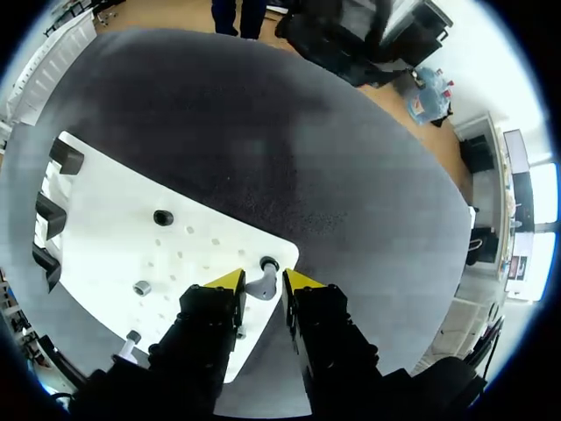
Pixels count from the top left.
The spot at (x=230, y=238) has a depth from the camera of 12.6 centimetres.
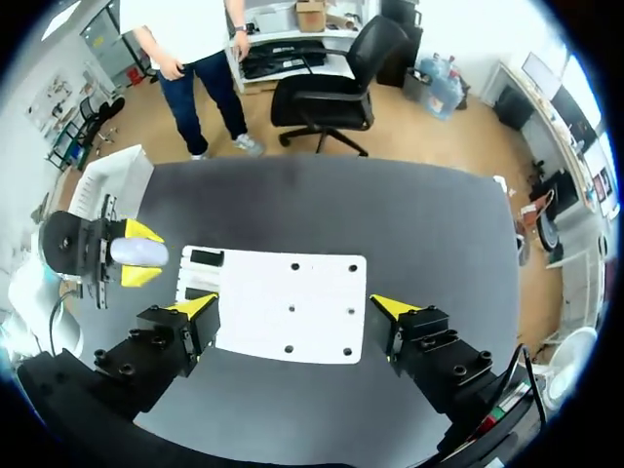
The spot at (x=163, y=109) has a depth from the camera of 176.5 centimetres.
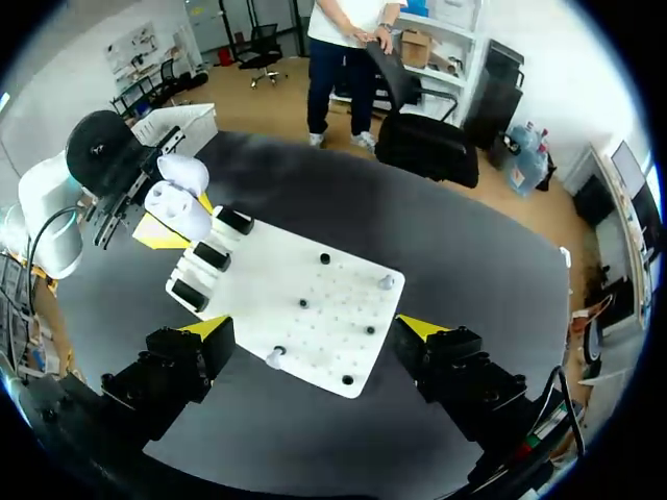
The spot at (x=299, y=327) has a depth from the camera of 23.6 centimetres.
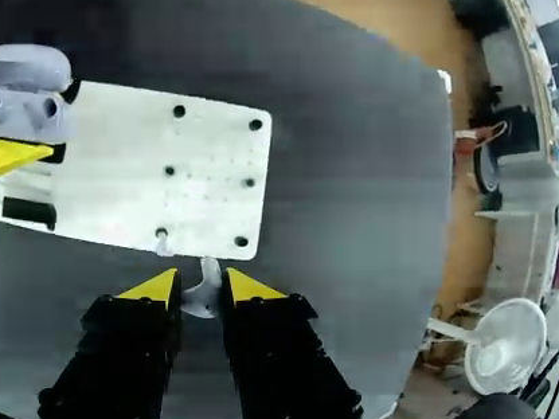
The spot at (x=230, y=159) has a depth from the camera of 28.3 centimetres.
